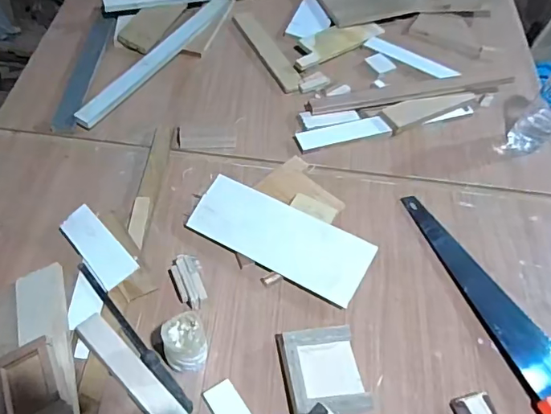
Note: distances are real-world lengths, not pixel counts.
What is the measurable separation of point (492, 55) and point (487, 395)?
2.784ft

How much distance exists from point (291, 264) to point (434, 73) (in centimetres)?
64.2

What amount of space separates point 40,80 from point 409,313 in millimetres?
915

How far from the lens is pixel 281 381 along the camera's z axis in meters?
0.719

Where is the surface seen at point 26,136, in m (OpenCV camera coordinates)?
(-0.541, -0.154, 0.942)

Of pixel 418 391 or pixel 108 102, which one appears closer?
pixel 418 391

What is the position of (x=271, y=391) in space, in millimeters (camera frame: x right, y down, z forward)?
(-10, 281, 710)

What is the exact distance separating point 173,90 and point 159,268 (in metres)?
0.473

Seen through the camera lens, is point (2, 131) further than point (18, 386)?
Yes

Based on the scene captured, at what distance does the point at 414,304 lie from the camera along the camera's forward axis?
0.825 meters

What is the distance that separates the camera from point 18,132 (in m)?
0.948

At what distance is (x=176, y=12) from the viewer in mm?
1231

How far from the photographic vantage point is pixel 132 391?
25.45 inches

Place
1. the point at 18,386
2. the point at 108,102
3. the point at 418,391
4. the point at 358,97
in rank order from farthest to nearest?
the point at 358,97 → the point at 108,102 → the point at 418,391 → the point at 18,386

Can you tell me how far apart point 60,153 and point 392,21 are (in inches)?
35.89

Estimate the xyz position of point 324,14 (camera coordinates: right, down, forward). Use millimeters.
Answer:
(117, -500, 1272)

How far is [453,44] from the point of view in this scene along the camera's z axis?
4.140ft

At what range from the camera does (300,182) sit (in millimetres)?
920

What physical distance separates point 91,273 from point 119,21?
73.1cm

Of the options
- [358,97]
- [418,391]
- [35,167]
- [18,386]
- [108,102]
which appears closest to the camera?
[18,386]

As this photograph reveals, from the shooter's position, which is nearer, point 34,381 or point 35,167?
point 34,381

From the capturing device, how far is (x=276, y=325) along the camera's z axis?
0.770 meters

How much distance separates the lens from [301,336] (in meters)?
0.728
